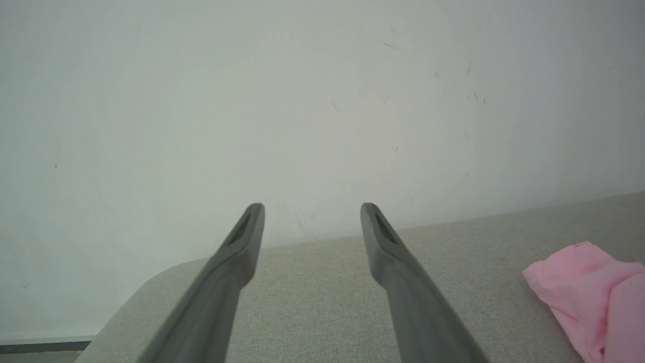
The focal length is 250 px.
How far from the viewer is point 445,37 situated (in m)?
0.437

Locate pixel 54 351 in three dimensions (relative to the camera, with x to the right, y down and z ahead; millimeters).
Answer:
(-939, 620, 788)

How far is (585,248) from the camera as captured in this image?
241 mm

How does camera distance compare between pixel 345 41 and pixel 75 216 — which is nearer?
pixel 345 41

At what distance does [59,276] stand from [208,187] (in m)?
0.524

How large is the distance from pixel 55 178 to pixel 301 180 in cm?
55.0

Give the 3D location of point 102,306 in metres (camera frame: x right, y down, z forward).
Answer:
(-0.624, 0.374, 0.670)

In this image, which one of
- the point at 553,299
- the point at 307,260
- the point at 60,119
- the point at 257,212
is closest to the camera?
the point at 257,212

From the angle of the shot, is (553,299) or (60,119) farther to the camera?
(60,119)

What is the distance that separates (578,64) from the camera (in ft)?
1.504

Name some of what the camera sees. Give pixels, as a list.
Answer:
- shorts (594,292)

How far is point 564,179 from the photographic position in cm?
54.1

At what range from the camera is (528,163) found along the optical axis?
1.731 feet

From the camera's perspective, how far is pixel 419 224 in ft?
1.907

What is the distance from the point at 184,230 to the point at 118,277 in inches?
10.10

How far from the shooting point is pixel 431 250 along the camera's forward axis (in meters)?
0.357

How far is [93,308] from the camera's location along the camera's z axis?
2.198ft

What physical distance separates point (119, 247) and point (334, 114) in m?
0.611
